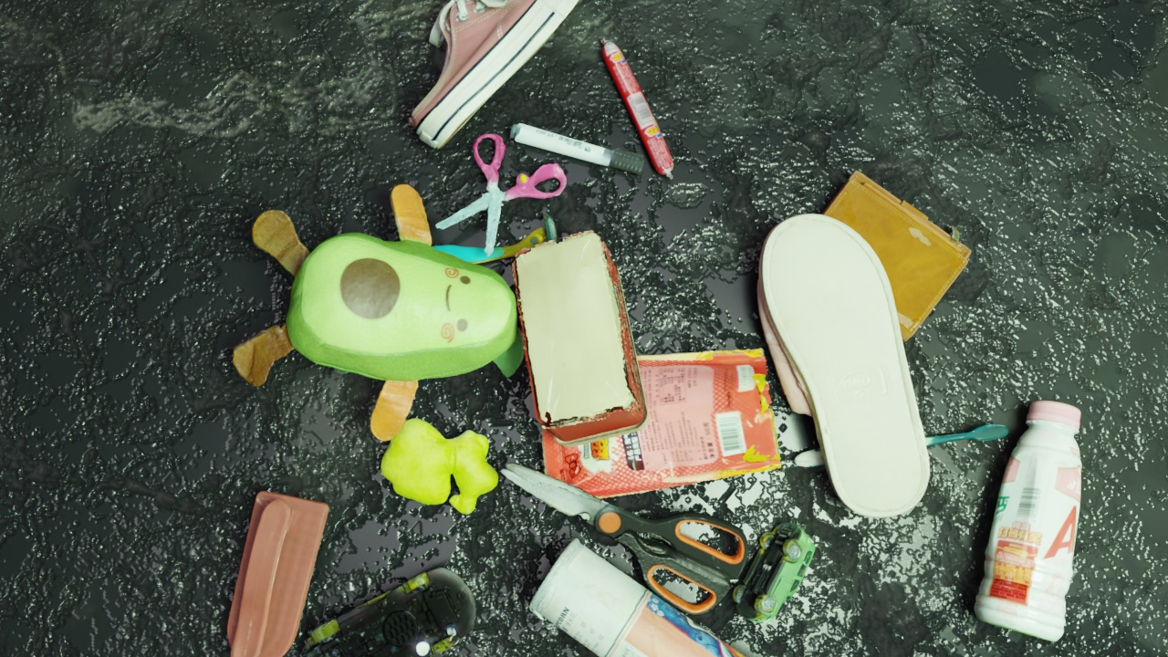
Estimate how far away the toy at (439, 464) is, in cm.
74.5
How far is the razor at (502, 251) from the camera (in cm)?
77.4
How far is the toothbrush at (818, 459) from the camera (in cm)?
75.3
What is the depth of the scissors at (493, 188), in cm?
77.7
